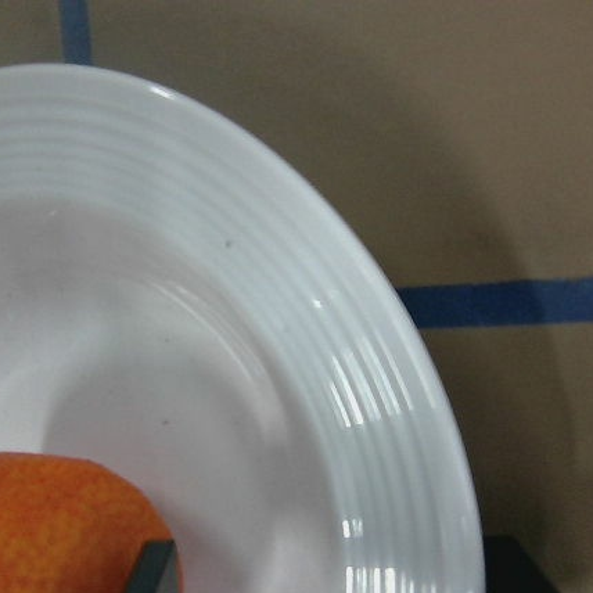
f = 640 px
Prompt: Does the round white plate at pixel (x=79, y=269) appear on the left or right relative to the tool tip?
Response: It's left for the round white plate at pixel (x=79, y=269).

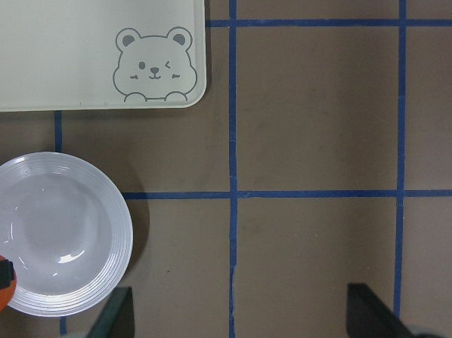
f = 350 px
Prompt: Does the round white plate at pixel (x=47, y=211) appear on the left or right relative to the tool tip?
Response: It's left for the round white plate at pixel (x=47, y=211).

